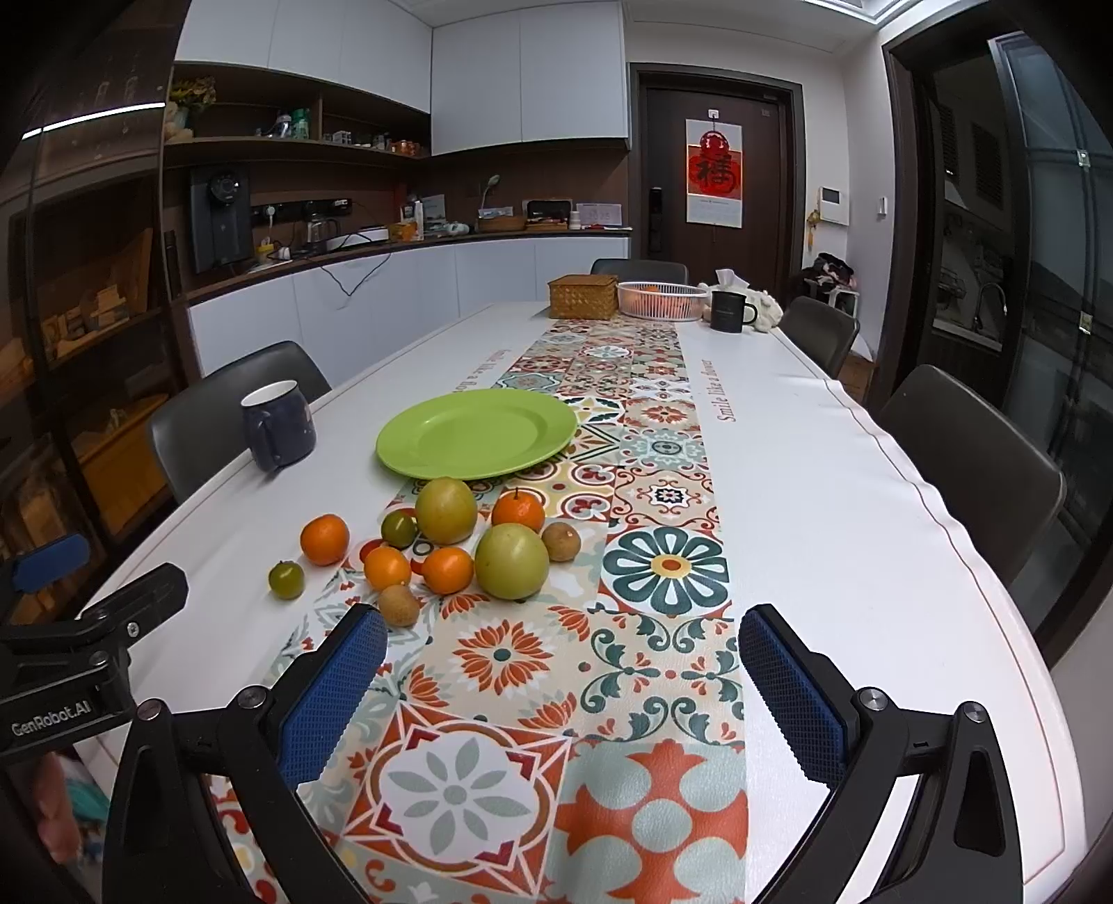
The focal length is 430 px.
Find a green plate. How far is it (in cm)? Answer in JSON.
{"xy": [477, 434], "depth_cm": 47.8}
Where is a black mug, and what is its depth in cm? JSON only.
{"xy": [728, 306], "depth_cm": 93.3}
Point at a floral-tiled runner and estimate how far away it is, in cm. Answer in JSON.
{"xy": [554, 745], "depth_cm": 19.0}
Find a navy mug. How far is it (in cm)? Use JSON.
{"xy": [279, 431], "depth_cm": 41.5}
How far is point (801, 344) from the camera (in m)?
0.888
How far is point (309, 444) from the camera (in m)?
0.460
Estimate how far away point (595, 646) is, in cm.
24.6
